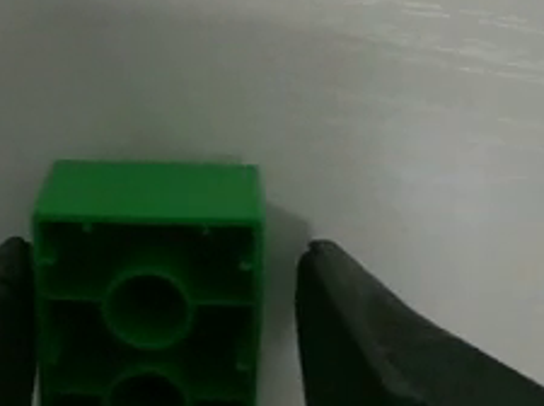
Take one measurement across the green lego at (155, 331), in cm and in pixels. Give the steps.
Physical size ≈ 3.0 cm
Endpoints: (39, 331), (259, 331)
Apparent size = 259 - 39 = 220 px
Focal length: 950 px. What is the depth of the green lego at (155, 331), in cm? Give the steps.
Distance from the camera = focal length * physical size / apparent size = 950 * 3.0 / 220 = 13.0 cm
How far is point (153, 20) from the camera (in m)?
0.141
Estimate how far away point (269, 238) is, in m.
0.151
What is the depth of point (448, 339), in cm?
10.0
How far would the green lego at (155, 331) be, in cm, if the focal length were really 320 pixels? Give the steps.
Distance from the camera = focal length * physical size / apparent size = 320 * 3.0 / 220 = 4.4 cm
